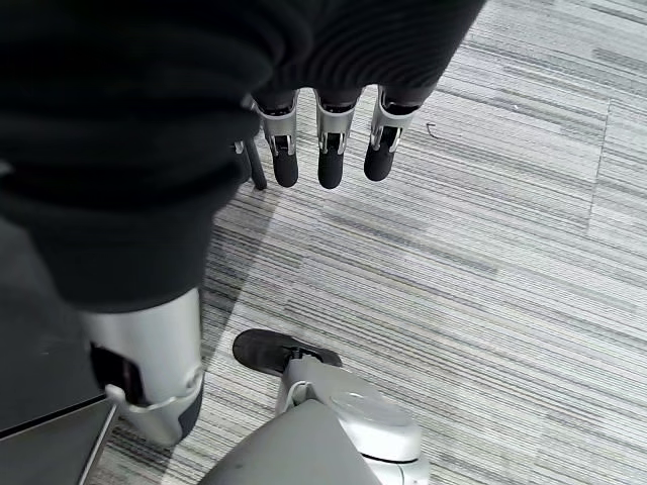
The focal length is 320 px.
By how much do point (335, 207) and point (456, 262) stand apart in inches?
9.45

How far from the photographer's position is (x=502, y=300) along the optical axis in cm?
55.9

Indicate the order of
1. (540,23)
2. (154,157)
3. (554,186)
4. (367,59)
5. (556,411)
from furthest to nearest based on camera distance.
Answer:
(540,23)
(554,186)
(556,411)
(367,59)
(154,157)

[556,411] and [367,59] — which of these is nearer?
[367,59]

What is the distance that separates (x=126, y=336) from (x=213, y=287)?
0.535m

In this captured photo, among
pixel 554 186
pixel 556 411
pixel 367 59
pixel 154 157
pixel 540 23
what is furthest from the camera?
pixel 540 23

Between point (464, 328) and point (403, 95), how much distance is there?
1.748 feet

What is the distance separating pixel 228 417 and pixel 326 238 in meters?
0.353

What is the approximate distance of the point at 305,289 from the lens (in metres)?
0.576

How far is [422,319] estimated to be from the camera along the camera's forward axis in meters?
0.558

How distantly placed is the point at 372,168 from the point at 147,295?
14.6 centimetres

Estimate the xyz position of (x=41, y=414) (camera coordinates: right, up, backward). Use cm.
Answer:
(-19.4, -11.5, -23.1)

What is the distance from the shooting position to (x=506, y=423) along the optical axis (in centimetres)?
52.5

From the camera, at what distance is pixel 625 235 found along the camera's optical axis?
57.2 cm

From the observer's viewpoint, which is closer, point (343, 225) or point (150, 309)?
point (150, 309)

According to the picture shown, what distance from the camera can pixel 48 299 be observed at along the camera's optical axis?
204 mm

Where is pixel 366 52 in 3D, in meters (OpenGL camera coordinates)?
(0.014, 0.049, -0.076)

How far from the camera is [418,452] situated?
0.260 meters

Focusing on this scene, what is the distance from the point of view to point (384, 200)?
60.2cm

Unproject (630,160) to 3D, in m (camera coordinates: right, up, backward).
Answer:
(0.608, 0.182, -0.599)

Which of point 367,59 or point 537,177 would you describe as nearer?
point 367,59

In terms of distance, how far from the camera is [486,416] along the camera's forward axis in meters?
0.528
